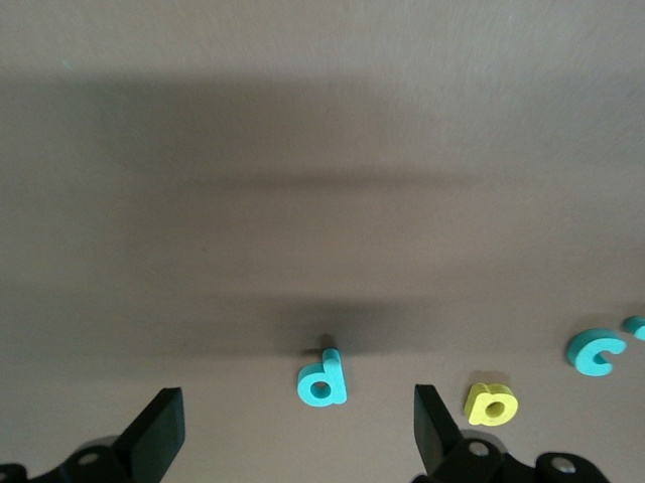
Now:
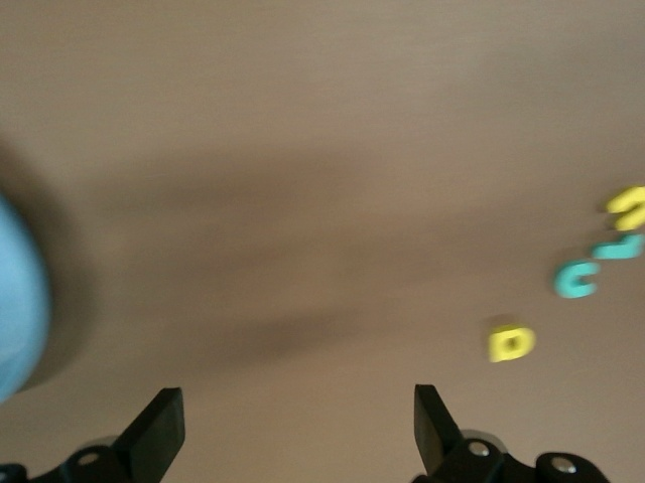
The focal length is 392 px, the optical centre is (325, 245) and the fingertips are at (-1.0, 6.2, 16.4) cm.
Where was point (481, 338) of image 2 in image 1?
[463, 392]
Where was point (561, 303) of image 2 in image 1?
[567, 376]
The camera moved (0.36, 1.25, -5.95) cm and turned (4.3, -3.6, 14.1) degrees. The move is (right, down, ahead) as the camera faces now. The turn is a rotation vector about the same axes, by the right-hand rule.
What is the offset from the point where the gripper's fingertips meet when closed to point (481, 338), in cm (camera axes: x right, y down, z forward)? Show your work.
Same point in image 1: (463, 392)
Lens distortion: small
Corrected for the turn = (463, 392) rotated by (-4.3, 3.6, -14.1) degrees = (533, 387)
Shift in x = 533 - 481 = 52 px
Pixels from centre = 533 - 325 = 208 px
Depth = (focal length * move right - pixels from centre * move ahead) / shift = (392 * 0.36 - 208 * (-5.95)) / 52 = (141.12 - (-1237.6)) / 52 = 1378.72 / 52 = 26.5 cm
Right of the camera = (x - centre x) * depth / focal length = (481 - 325) * 26.5 / 392 = 10.5 cm
Down from the camera = (y - centre y) * depth / focal length = (338 - 245) * 26.5 / 392 = 6.3 cm
Offset = (right, down, depth) - fingertips = (10.5, 6.3, 26.5) - (-1.0, 6.2, 16.4) = (11.5, 0.1, 10.1) cm
Between the fingers? no
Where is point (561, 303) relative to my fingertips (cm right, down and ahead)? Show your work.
Same point in image 1: (567, 376)
Lens distortion: small
Corrected for the turn = (567, 376) rotated by (-4.3, 3.6, -14.1) degrees = (639, 345)
Shift in x = 639 - 561 = 78 px
Pixels from centre = 639 - 325 = 314 px
Depth = (focal length * move right - pixels from centre * move ahead) / shift = (392 * 0.36 - 314 * (-5.95)) / 78 = (141.12 - (-1868.3)) / 78 = 2009.42 / 78 = 25.8 cm
Right of the camera ~ 15.7 cm
Down from the camera ~ 3.8 cm
Offset = (right, down, depth) - fingertips = (15.7, 3.8, 25.8) - (-1.0, 6.2, 16.4) = (16.7, -2.4, 9.4) cm
Between the fingers? no
